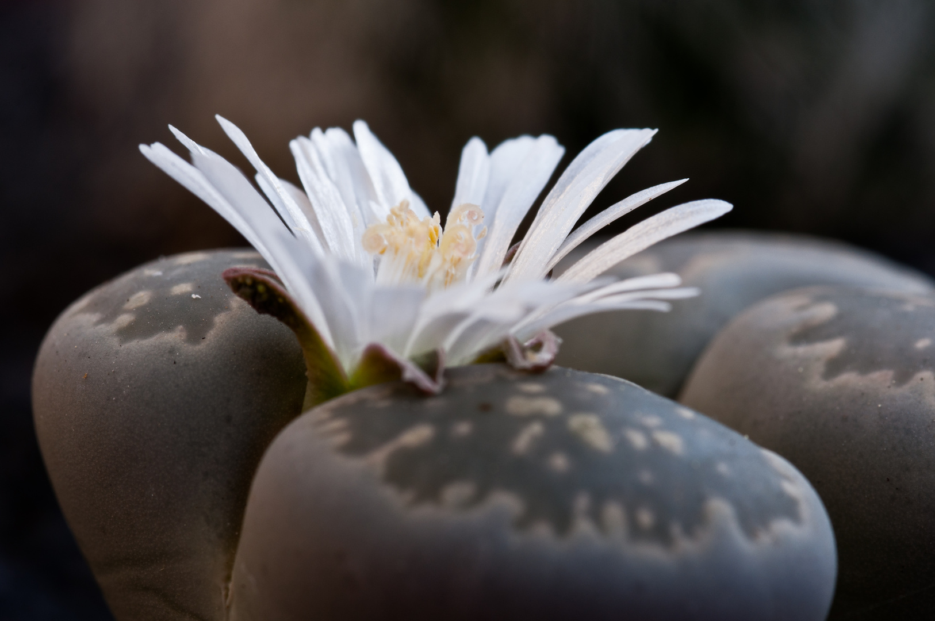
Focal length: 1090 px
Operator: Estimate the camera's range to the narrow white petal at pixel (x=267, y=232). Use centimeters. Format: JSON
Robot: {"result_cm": 4.9}
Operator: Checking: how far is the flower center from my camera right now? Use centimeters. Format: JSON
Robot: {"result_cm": 6.1}
